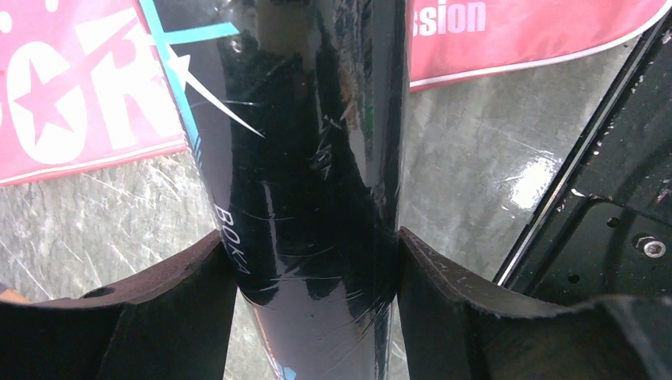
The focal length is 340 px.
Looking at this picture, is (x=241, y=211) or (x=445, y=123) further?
(x=445, y=123)

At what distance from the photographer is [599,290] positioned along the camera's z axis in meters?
0.20

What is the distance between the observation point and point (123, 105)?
27.7 cm

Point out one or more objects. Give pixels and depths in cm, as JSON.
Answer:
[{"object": "pink bag", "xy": [71, 87], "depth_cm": 28.7}, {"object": "dark tube", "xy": [301, 157], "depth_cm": 7.7}]

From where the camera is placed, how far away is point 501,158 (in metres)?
0.21

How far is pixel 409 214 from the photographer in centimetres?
24.1

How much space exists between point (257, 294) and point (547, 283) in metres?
0.19

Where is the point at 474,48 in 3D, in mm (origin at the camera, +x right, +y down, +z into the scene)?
(78, -80, 190)

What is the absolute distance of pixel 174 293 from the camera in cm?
8.1

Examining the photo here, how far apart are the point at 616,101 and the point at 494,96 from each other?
0.06 meters

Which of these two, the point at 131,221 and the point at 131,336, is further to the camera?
the point at 131,221

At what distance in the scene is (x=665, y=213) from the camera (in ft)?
0.64

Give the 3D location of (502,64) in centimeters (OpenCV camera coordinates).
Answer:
(9.3, -7.1, 18.8)

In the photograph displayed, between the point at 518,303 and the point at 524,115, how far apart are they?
0.564 ft

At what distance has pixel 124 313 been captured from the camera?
0.203 feet

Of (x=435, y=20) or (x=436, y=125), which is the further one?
(x=436, y=125)

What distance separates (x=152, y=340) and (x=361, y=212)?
5.6 cm

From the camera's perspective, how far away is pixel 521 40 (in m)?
0.18
